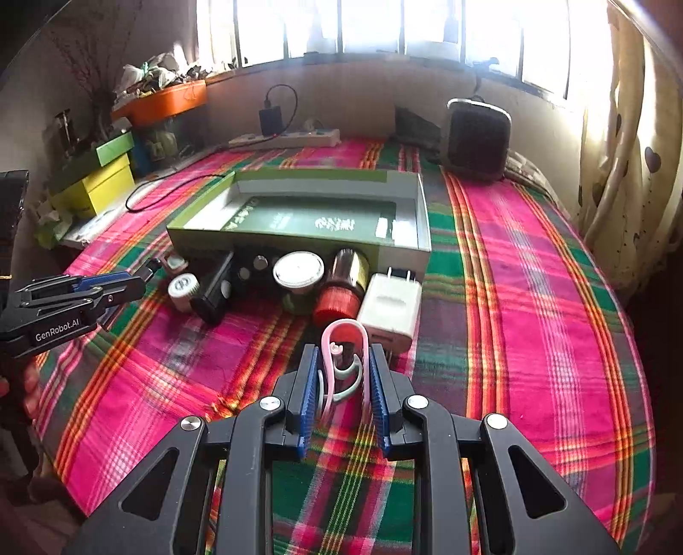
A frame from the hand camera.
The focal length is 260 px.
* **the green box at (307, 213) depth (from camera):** 11.1 inches.
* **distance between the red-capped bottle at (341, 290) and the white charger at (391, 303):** 1.3 inches.
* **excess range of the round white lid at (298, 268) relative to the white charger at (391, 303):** 1.1 inches.
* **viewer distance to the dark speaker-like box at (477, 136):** 12.8 inches.
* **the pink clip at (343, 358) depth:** 5.1 inches.
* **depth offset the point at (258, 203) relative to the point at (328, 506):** 8.3 inches.
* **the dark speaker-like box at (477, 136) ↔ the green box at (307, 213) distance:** 11.9 inches.
